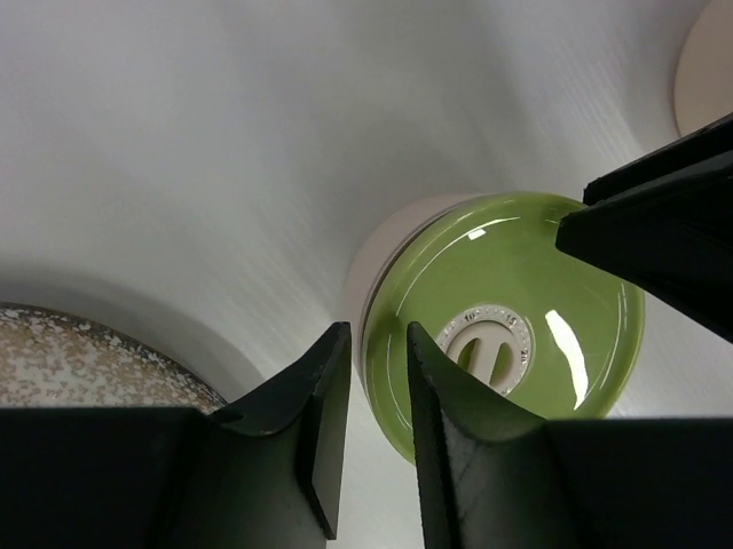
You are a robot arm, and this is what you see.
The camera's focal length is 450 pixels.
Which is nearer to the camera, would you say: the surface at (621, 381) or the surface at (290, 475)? the surface at (290, 475)
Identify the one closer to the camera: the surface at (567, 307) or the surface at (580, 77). the surface at (567, 307)
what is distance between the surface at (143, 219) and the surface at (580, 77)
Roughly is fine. 22 centimetres
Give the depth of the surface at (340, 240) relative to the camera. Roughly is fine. 22 centimetres
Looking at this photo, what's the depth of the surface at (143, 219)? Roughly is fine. 20 centimetres
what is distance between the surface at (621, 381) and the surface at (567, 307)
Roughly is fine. 5 centimetres
